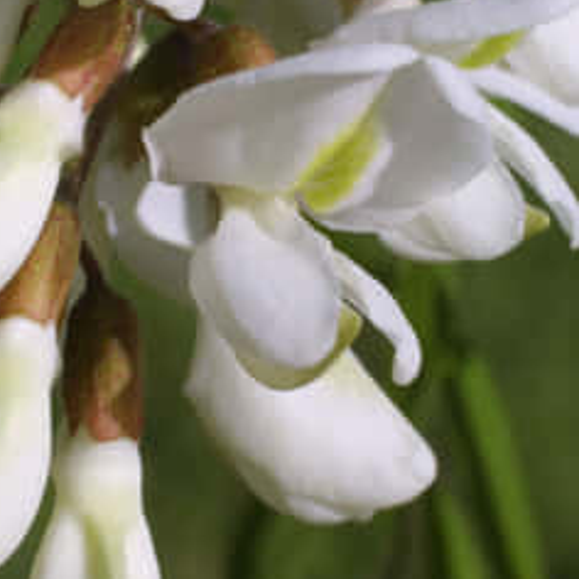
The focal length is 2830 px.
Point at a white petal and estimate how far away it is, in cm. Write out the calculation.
Location: (268, 118)
Endpoints: (153, 168), (413, 57)
Size in pixels = √((413 - 153)² + (168 - 57)²) = 283 px
True size ≈ 1.3 cm
Depth = focal length · true size / size in pixels = 2830 · 1.3 / 283 = 13.0 cm
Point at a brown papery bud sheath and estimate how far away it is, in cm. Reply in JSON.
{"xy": [104, 366], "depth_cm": 13.7}
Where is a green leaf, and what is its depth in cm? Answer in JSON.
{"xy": [501, 491], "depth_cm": 17.3}
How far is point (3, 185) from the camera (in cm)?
12.7
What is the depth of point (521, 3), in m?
0.122
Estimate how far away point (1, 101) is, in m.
0.132
